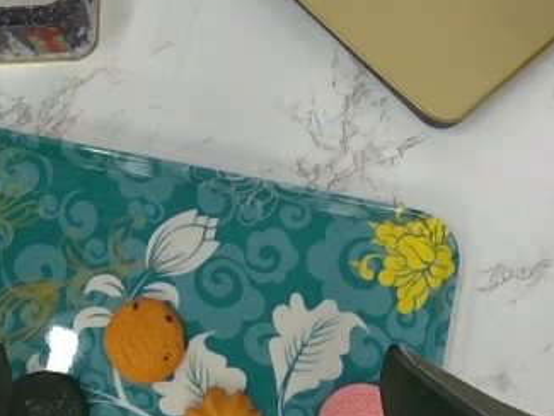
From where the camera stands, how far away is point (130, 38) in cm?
38.6

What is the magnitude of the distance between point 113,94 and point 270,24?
97 millimetres

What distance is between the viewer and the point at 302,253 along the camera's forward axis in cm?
35.1

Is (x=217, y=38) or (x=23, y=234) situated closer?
(x=23, y=234)

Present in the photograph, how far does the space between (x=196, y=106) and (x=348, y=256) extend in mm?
118

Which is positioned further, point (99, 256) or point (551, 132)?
point (551, 132)

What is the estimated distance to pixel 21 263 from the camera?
1.135 ft

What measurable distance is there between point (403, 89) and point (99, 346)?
0.698ft

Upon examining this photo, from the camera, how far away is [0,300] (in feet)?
1.116

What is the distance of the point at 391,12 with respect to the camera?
39.0cm

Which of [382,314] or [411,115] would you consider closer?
[382,314]

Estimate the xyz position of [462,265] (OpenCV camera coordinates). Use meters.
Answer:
(0.095, 0.030, 0.355)

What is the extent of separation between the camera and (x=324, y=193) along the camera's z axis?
13.88 inches

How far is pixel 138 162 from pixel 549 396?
0.242 metres

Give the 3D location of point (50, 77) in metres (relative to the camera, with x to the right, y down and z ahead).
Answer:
(-0.130, -0.075, 0.379)

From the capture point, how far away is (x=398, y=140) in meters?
0.373

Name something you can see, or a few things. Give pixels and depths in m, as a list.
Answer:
- teal tray (340, 231): 0.355 m

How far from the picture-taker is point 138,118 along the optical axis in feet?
1.226
